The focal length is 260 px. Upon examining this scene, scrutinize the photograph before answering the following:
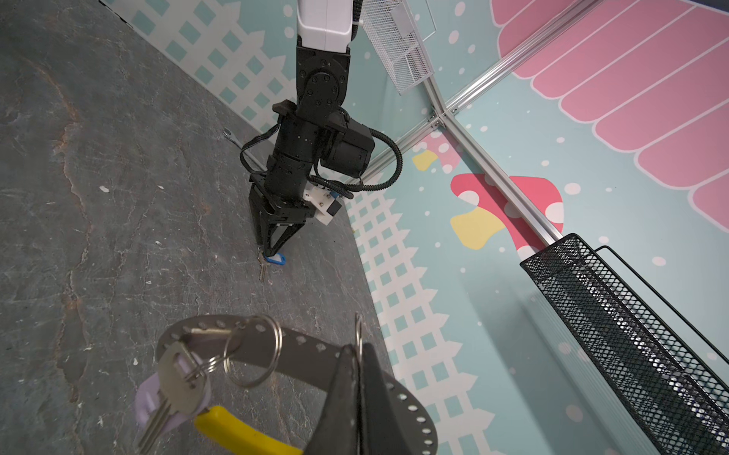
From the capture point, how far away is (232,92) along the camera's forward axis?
0.627m

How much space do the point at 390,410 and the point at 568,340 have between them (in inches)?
22.55

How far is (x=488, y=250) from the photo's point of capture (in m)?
0.603

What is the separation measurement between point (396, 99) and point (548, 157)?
0.420 m

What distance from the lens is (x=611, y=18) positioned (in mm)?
653

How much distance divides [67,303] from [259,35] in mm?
571

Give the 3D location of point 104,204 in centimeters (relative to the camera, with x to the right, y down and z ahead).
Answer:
(-26.3, -1.3, 26.4)

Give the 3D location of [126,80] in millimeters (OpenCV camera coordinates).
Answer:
(-340, -189, 373)

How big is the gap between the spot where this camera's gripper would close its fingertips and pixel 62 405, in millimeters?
233

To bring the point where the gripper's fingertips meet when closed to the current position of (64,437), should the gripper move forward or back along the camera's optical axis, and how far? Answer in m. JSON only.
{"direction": "forward", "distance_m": 0.077}

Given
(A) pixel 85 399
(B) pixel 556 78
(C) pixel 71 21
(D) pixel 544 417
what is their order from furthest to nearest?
(B) pixel 556 78, (D) pixel 544 417, (C) pixel 71 21, (A) pixel 85 399

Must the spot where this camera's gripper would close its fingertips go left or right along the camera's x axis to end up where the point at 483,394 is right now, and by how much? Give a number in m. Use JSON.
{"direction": "right", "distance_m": 0.247}

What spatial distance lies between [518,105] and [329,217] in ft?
2.078

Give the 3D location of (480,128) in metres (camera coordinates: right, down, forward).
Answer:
(0.357, -0.245, 0.741)

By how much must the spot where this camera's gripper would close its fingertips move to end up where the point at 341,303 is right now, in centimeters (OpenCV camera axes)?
(-3.3, 11.8, 44.0)

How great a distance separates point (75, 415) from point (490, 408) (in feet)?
1.909

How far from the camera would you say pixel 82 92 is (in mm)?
307

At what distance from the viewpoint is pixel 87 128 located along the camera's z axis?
0.289 meters

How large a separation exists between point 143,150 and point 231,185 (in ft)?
0.422

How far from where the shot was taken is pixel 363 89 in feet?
2.333

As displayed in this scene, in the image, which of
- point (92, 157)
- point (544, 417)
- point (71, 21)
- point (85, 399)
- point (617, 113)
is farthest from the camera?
point (617, 113)

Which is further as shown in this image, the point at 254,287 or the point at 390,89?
the point at 390,89

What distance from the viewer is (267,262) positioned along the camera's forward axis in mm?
417

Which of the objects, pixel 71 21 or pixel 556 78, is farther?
pixel 556 78

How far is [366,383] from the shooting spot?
0.241 ft

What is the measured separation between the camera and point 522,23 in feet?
2.290

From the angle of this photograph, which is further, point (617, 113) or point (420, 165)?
point (420, 165)
